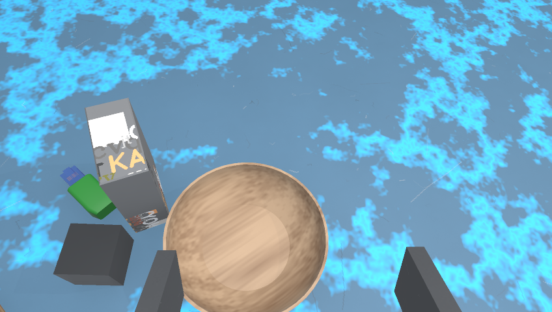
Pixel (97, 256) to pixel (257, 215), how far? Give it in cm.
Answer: 10.4 cm.
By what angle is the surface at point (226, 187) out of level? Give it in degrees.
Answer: 46 deg.
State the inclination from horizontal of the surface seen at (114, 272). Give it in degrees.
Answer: 90 deg.
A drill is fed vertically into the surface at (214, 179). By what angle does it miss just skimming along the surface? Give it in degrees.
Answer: 22 deg.
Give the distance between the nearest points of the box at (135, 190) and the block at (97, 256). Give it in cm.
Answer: 0.5 cm.
